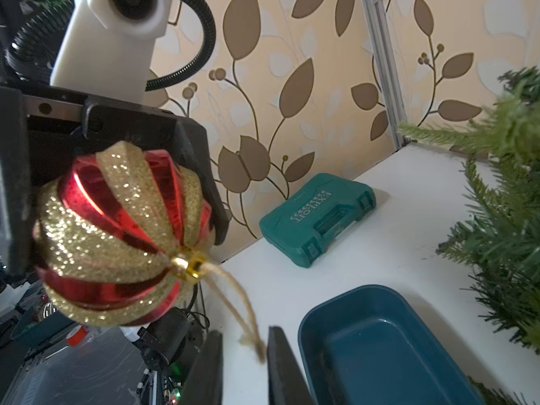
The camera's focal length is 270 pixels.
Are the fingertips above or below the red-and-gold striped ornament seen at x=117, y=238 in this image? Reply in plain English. In the image, the fingertips are below the red-and-gold striped ornament seen at x=117, y=238.
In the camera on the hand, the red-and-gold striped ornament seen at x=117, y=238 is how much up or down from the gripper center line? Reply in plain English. 3.3 centimeters up relative to the gripper axis.
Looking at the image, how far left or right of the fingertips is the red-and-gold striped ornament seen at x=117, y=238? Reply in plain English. Roughly 4.1 centimeters to the left for the red-and-gold striped ornament seen at x=117, y=238.
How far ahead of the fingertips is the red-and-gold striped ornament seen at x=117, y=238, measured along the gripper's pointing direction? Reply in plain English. 1.3 centimeters ahead.
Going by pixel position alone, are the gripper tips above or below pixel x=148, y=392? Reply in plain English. In the image, the gripper tips are above pixel x=148, y=392.
